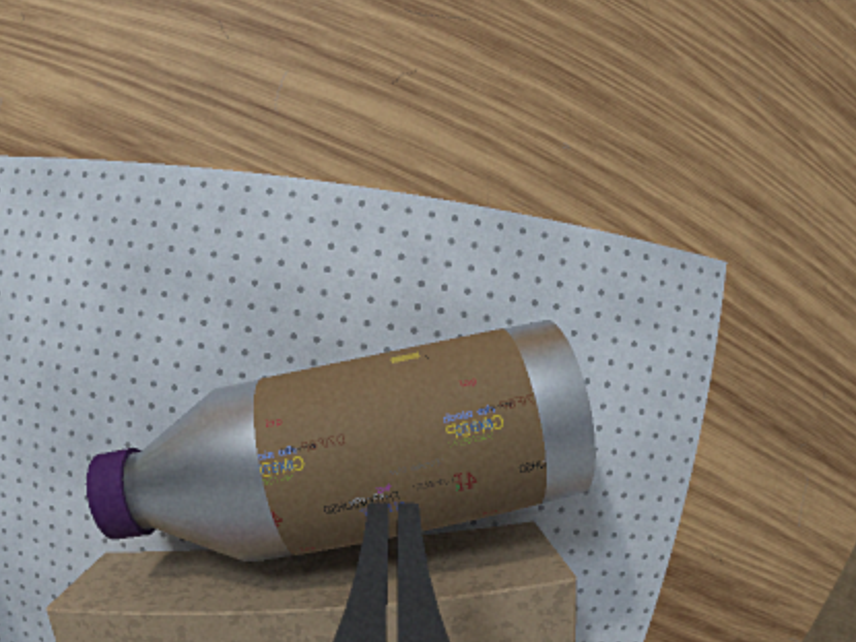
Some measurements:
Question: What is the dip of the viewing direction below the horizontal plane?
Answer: 85°

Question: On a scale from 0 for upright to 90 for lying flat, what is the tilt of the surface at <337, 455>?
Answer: 77°

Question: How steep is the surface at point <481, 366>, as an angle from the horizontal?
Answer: 47°

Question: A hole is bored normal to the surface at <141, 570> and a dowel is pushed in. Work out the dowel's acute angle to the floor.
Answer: 0°

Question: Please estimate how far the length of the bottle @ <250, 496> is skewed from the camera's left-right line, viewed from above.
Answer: 11°

